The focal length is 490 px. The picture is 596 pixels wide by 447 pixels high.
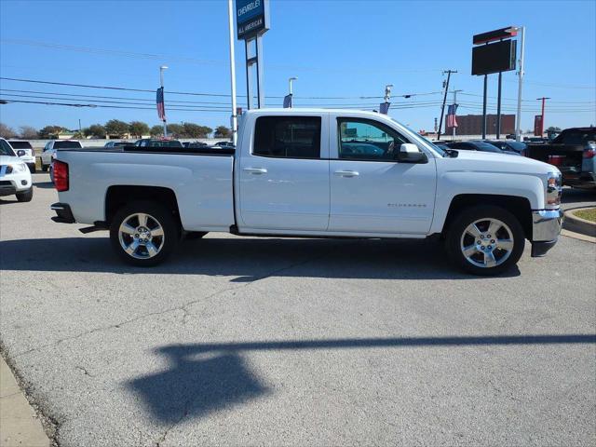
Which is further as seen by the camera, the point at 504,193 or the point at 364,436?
the point at 504,193

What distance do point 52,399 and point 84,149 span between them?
397 centimetres

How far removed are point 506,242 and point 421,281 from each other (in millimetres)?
1170

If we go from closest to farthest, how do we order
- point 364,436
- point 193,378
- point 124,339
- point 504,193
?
point 364,436, point 193,378, point 124,339, point 504,193

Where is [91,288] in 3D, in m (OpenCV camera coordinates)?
(-2.34, 0.73, 5.55)

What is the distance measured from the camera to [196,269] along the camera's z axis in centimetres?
628

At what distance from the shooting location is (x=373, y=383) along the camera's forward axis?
11.3 feet

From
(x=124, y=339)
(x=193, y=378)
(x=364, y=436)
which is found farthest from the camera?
(x=124, y=339)

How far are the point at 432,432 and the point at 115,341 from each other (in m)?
2.63

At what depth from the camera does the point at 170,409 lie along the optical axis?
3.09m

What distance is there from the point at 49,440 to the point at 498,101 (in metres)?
50.9

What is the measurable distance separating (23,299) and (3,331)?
875 millimetres

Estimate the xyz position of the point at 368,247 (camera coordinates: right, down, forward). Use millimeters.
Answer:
(1087, 367, 7574)

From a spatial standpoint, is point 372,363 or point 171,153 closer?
point 372,363

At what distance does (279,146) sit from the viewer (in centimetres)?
609

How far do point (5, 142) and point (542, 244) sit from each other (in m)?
14.0

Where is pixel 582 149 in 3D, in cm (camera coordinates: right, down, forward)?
(671, -175, 1155)

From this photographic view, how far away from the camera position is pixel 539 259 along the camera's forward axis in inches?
269

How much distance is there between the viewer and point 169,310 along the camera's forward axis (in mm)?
4828

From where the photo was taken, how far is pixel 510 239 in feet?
19.4

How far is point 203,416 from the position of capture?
302cm

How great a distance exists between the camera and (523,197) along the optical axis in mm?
5855
